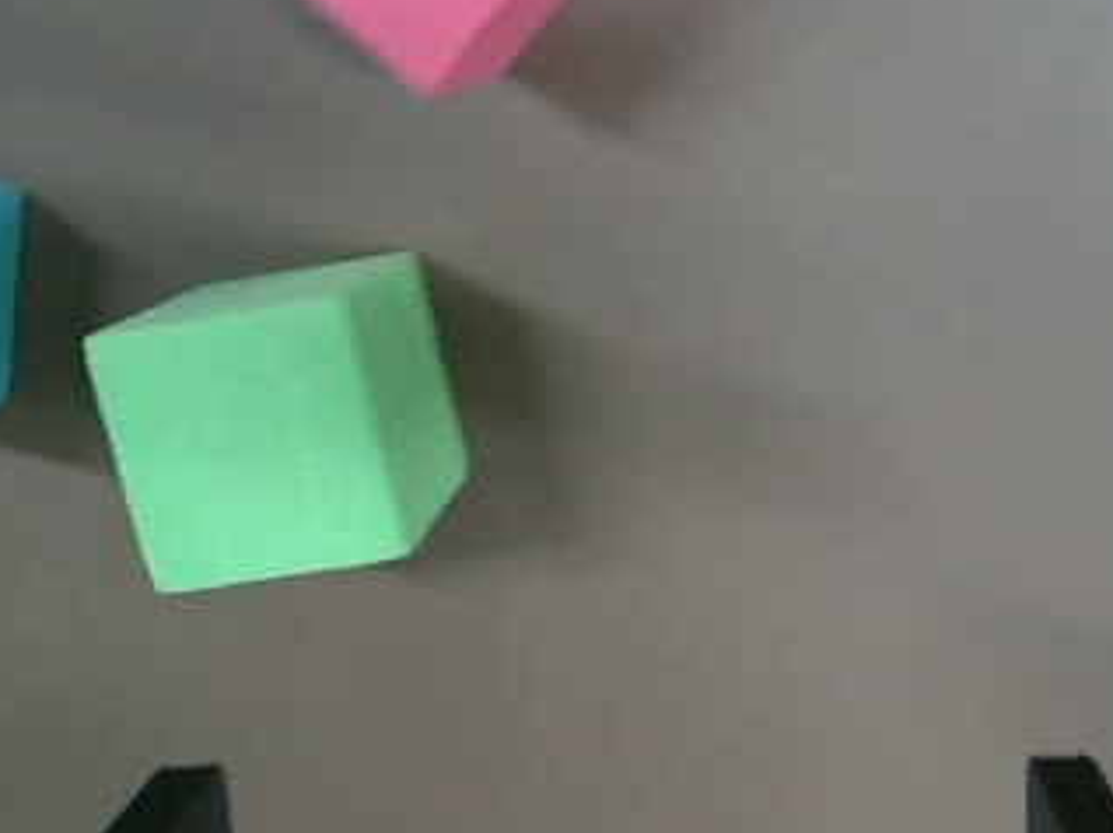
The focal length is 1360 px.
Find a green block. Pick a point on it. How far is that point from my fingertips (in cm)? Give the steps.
Where the fingertips would meet: at (633, 778), depth ≈ 16.4 cm
Green block: at (278, 421), depth ≈ 28.7 cm
Forward = object depth - fingertip depth = 28.7 - 16.4 = 12.3 cm
Right of the fingertips ≈ -8.3 cm
Down from the fingertips ≈ -3.1 cm
Total distance = √(forward² + right² + down²) = √(12.3² + (-8.3)² + (-3.1)²) = 15.2 cm
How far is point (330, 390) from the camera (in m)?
0.285
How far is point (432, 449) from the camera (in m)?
0.321
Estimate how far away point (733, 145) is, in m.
0.326
